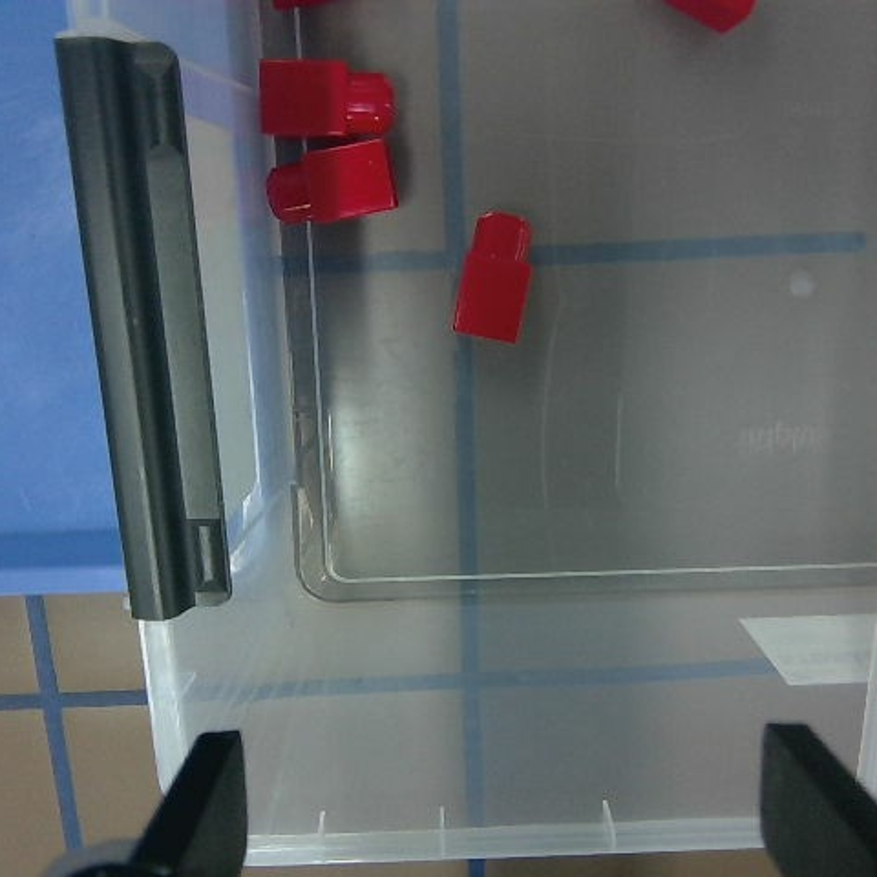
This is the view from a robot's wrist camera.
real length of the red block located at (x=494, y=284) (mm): 58
